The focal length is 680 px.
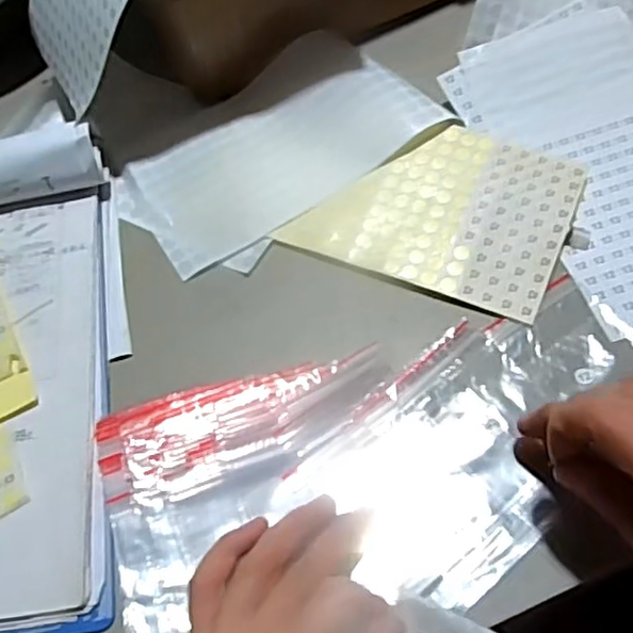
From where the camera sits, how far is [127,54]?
53.0 centimetres

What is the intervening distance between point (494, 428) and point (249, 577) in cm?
15.2

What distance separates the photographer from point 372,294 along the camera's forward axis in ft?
1.369

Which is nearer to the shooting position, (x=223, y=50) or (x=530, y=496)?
(x=530, y=496)

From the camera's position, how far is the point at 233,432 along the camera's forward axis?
0.361 meters

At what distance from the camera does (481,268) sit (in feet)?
1.367

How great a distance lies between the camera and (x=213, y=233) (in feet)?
1.486

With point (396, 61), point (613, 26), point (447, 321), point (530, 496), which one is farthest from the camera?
point (396, 61)

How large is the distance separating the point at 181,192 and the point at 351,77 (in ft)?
0.473

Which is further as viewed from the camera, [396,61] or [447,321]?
[396,61]

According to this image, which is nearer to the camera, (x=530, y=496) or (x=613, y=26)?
(x=530, y=496)

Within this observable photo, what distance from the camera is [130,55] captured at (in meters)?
0.530

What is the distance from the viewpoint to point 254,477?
0.354 metres

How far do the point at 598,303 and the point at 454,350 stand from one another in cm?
9.0

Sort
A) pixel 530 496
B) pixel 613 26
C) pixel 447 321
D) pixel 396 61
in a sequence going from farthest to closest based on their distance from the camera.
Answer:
pixel 396 61
pixel 613 26
pixel 447 321
pixel 530 496

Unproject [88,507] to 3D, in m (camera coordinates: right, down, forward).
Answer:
(-0.121, 0.102, 0.357)

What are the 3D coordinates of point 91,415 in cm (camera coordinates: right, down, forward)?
(-12.9, 5.7, 38.5)

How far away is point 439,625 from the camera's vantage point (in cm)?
30.7

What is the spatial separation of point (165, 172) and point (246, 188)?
0.060 m

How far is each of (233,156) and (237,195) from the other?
0.035 meters

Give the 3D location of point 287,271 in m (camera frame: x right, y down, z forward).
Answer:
(-0.018, -0.028, 0.432)

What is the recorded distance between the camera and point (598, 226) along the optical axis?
43.0cm

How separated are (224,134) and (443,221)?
175mm
